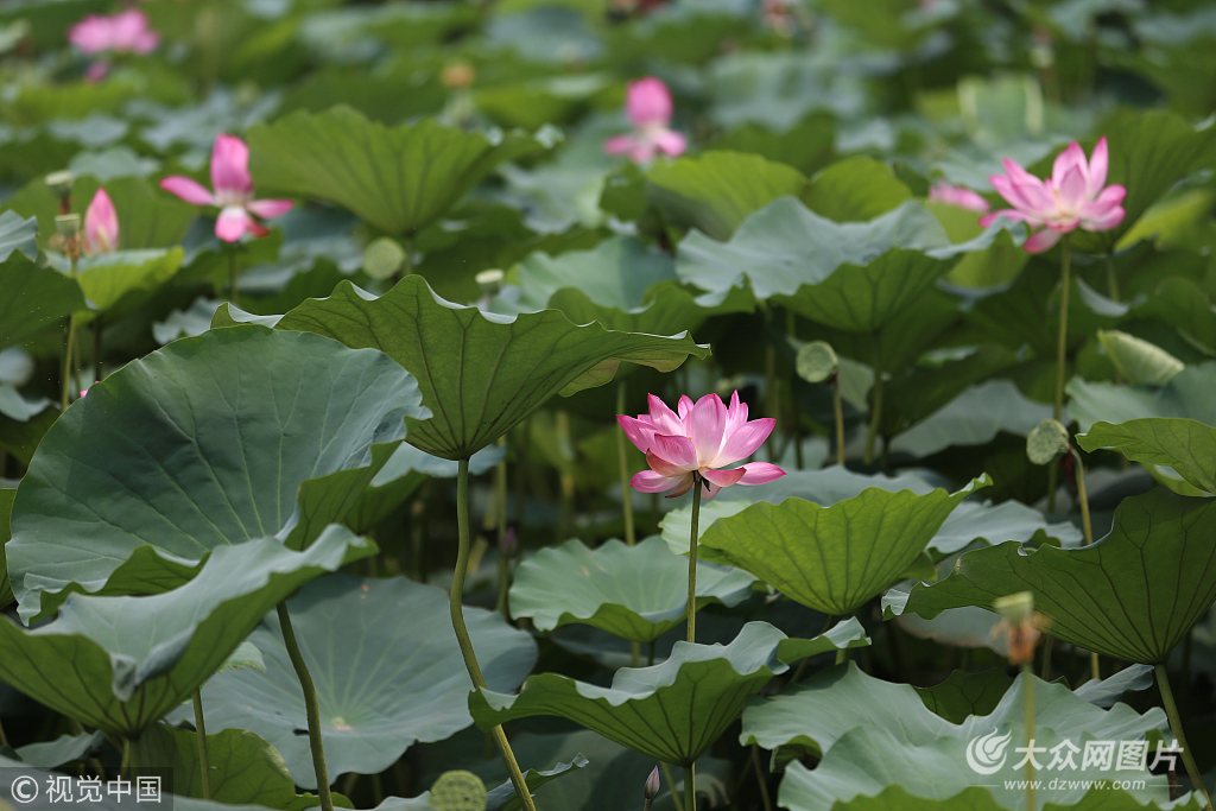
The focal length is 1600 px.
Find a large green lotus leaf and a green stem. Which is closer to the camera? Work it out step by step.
Large green lotus leaf: pixel (475, 356), depth ≈ 169.8 cm
Green stem: pixel (1059, 360), depth ≈ 218.3 cm
Comparison: 169.8 < 218.3
Answer: large green lotus leaf
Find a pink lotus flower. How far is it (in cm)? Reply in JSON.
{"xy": [698, 445], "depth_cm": 172.5}
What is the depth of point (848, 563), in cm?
181.0
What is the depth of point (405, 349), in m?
1.749
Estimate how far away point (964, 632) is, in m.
2.023
